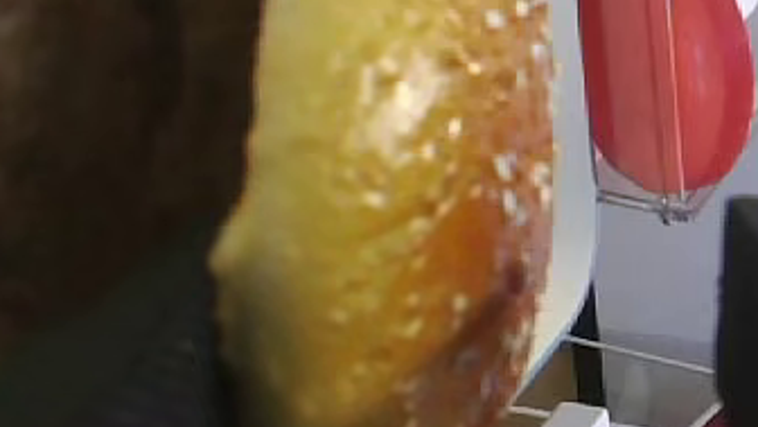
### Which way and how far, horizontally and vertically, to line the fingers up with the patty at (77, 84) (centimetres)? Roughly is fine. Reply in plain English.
Needs 5 cm to the left and 2 cm up to point at the patty at (77, 84).

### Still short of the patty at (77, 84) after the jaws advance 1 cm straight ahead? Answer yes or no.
Yes.

